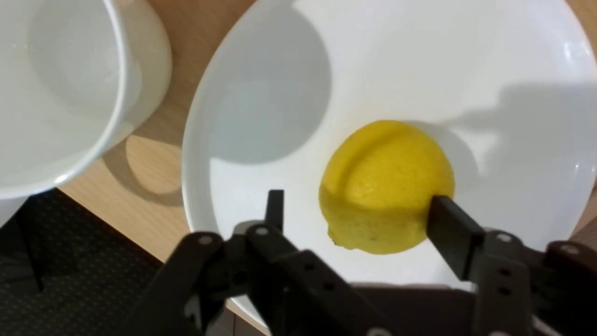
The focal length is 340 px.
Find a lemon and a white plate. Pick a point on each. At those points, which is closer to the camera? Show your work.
Lemon: pixel (387, 177), depth: about 17.2 cm
White plate: pixel (466, 52), depth: about 20.3 cm
Depths: 17.2 < 20.3
Answer: lemon
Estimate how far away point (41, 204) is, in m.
0.93
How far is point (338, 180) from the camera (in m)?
0.18
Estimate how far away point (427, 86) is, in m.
0.21
